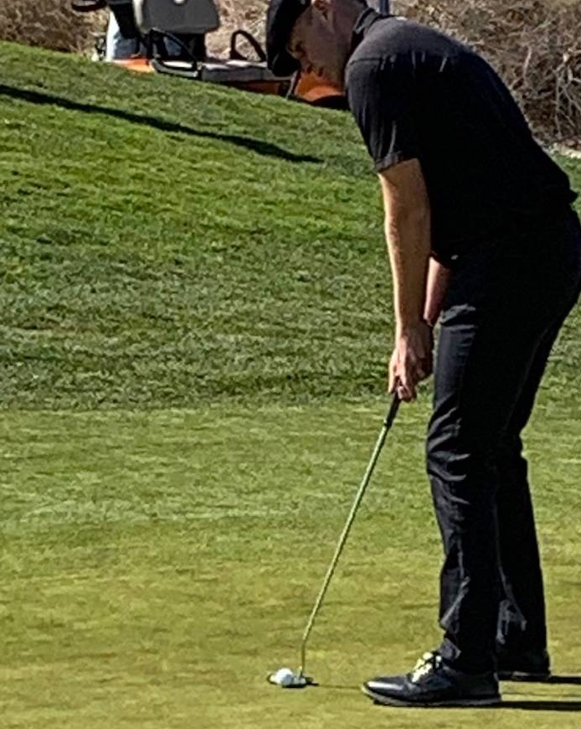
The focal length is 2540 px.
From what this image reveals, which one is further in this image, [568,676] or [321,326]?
[321,326]

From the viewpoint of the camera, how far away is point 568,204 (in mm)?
5598

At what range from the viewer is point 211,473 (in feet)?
30.8

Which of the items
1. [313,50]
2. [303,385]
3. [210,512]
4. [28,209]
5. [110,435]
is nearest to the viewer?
[313,50]

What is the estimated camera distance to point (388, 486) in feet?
30.1

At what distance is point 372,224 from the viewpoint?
18.0m

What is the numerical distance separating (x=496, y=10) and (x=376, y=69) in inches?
1088

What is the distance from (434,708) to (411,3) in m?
27.9

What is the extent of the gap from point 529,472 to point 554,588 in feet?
8.38

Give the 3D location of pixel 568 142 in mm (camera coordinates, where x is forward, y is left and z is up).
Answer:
(31566, -3464, 2766)

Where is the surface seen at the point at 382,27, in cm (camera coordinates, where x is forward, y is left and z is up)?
(545, -20, 72)

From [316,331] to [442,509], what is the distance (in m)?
8.70

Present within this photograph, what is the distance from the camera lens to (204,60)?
82.3 ft

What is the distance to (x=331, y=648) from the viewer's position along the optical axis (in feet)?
19.9

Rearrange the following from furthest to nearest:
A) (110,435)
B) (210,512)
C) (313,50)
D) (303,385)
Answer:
(303,385) → (110,435) → (210,512) → (313,50)

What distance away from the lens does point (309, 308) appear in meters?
15.0

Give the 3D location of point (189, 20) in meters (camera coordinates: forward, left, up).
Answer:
(24.63, 0.98, 3.33)

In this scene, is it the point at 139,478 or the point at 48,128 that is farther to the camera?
the point at 48,128

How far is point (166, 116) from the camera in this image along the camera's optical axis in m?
21.0

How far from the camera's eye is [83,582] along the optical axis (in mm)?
7020

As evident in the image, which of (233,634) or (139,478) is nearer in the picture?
(233,634)

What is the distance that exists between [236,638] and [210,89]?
17117mm

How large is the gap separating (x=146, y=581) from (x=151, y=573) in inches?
6.2
